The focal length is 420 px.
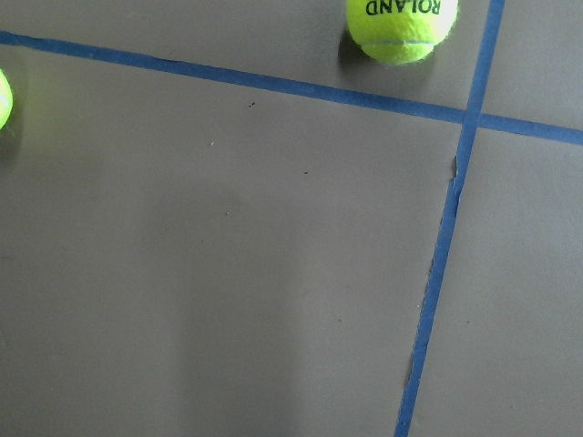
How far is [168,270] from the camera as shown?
0.332 meters

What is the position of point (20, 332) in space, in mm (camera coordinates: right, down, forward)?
(-223, 96, 345)

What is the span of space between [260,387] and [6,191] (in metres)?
0.257

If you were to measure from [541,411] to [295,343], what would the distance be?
194 mm

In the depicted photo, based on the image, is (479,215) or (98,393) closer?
(479,215)

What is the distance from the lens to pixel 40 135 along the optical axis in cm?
33.1

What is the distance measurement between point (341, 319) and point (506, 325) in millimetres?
123

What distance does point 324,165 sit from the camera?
31.7cm

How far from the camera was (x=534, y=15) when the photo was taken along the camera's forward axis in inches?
11.73

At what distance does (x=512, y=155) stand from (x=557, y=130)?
3.6 centimetres

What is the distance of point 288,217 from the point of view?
32.2cm

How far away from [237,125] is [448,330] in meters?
0.224

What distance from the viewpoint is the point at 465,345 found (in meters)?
0.319

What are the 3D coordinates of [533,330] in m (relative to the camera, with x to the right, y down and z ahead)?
(0.181, 0.085, 0.314)

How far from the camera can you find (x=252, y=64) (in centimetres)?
31.5

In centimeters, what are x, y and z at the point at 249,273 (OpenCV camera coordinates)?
(-3.3, 4.4, 32.7)

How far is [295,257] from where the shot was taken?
1.061 feet

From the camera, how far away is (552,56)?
299mm

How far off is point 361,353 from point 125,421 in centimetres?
20.1
